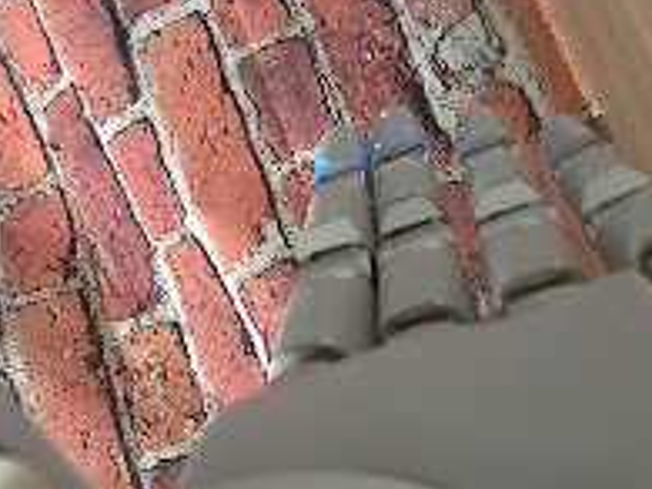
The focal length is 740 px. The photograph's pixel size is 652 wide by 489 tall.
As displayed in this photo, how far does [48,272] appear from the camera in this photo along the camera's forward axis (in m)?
0.635

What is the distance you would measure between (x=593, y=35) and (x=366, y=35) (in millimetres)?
168

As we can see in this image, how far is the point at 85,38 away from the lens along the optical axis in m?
0.599

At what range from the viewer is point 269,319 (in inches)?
22.02

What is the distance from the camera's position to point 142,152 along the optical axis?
1.933 feet

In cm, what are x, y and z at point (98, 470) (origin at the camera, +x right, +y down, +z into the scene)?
(-18.0, 16.0, 60.0)

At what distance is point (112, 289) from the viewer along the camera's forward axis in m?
0.634

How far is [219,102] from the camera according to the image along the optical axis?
576 mm

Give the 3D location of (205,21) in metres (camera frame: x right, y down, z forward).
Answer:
(-0.099, -0.167, 0.584)

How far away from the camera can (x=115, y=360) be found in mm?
620

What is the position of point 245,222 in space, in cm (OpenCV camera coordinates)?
(-6.2, -1.7, 56.5)

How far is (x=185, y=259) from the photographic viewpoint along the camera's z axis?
0.600m

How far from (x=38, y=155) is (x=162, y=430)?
0.254 metres

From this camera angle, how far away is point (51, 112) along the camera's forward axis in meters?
0.643
